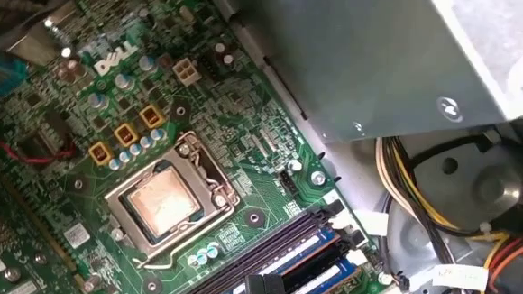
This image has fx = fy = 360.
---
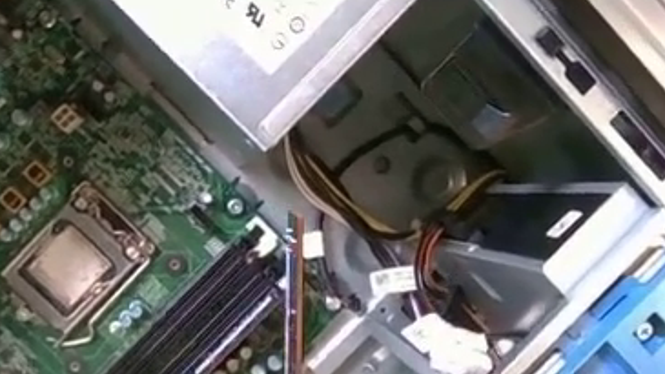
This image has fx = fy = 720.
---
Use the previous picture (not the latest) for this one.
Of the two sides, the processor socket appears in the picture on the left.
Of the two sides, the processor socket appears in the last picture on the left.
